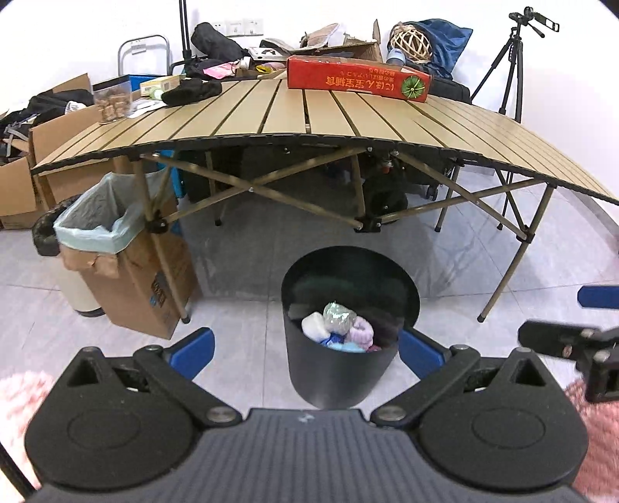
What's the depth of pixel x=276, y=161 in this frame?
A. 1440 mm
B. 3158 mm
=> A
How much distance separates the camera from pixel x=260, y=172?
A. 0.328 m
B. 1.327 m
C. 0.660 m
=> B
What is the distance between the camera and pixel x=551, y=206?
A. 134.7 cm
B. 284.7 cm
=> A
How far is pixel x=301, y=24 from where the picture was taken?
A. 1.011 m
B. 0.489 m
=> A
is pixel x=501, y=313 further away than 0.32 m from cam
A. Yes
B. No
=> A
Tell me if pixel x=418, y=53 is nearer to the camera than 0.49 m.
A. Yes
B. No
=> B
